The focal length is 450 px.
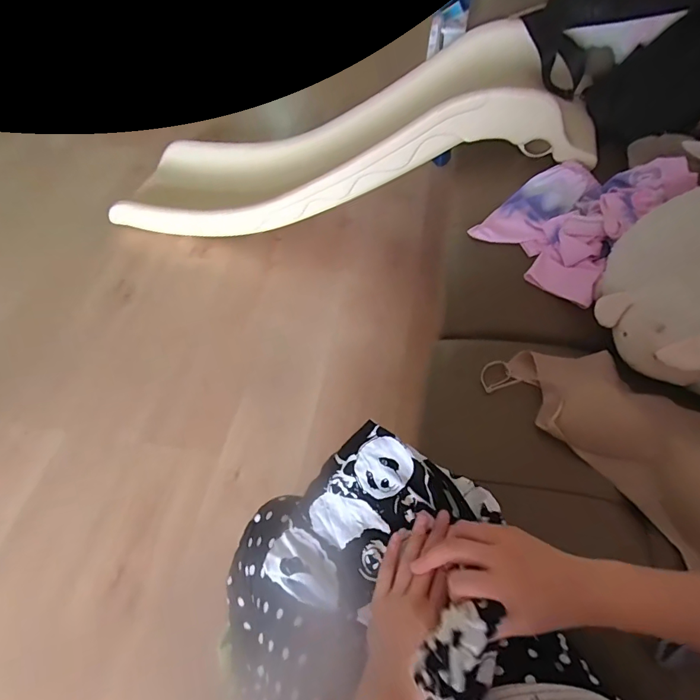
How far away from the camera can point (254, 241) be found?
1.414 metres

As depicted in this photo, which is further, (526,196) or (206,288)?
(206,288)

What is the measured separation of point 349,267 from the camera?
4.353 ft

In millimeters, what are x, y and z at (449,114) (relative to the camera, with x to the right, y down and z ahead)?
(211, -497, 947)

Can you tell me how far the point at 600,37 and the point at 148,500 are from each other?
4.895 feet

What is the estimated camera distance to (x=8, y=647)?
80.1 centimetres

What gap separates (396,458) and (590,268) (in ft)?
1.709

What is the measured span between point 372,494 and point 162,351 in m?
0.939

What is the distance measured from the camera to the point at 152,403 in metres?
1.138

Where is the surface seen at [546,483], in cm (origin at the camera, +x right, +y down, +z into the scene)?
(28.3, 19.2, 65.0)

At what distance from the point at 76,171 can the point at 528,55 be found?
1620mm

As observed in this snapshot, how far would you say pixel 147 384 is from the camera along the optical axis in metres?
1.171

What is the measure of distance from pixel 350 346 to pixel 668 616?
981 mm

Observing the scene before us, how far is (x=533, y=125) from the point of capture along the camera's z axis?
906 mm

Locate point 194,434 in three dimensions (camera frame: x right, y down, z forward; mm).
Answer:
(-381, 207, 1096)

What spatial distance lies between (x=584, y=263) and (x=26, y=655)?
1189 mm

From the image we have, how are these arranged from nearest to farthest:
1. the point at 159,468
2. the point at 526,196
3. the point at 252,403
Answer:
the point at 526,196
the point at 159,468
the point at 252,403

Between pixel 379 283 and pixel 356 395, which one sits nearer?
pixel 356 395

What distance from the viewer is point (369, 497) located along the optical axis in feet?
1.528

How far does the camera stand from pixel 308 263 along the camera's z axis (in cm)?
135.7

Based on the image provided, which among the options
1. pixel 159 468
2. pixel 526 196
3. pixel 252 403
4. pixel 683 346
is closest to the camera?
pixel 683 346

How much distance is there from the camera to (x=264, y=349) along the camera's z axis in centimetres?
127.7
